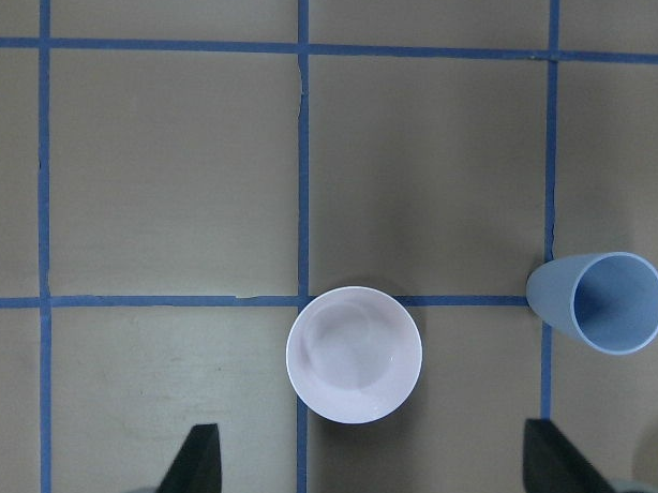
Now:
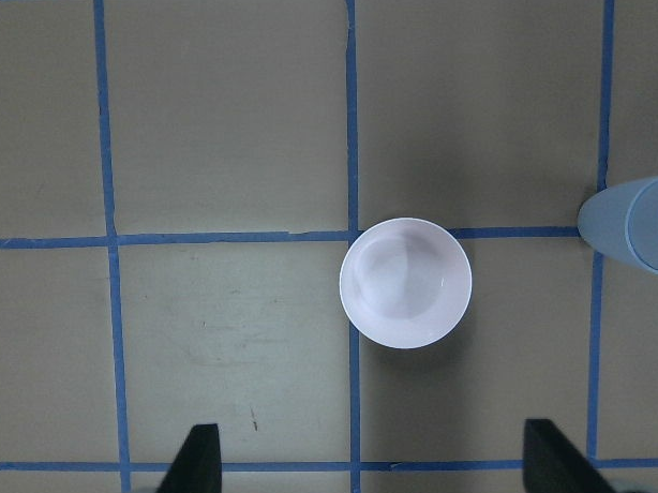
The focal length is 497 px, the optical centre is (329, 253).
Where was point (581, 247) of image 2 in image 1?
[530, 316]
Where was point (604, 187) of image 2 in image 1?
[551, 257]
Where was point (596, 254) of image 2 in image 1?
[544, 325]
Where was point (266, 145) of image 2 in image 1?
[215, 206]
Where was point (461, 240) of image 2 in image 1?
[411, 308]
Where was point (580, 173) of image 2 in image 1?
[528, 243]
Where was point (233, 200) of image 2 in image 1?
[178, 263]
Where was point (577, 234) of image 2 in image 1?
[525, 303]
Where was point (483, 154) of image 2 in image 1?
[434, 223]
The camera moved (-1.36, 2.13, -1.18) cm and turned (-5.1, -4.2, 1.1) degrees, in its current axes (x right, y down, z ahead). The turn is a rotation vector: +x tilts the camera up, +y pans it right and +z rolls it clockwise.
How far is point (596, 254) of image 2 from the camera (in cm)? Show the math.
Same point in image 1: (544, 325)
Lens distortion: small
Without the rotation = (544, 325) rotated by (5.1, 4.2, -1.1) degrees = (588, 277)
Parallax in y = 277 - 254 = 23 px
Pixels from centre = 277 - 253 = 24 px
Depth = (focal length × move down - pixels from centre × move ahead) / parallax = (497 × 2.13 - 24 × (-1.18)) / 23 = (1058.61 - (-28.32)) / 23 = 1086.93 / 23 = 47.3 cm
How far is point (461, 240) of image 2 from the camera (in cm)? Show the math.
Same point in image 1: (411, 308)
Lens distortion: small
Without the rotation = (411, 308) rotated by (5.1, 4.2, -1.1) degrees = (449, 262)
Parallax in y = 262 - 240 = 22 px
Pixels from centre = 262 - 253 = 9 px
Depth = (focal length × move down - pixels from centre × move ahead) / parallax = (497 × 2.13 - 9 × (-1.18)) / 22 = (1058.61 - (-10.62)) / 22 = 1069.23 / 22 = 48.6 cm
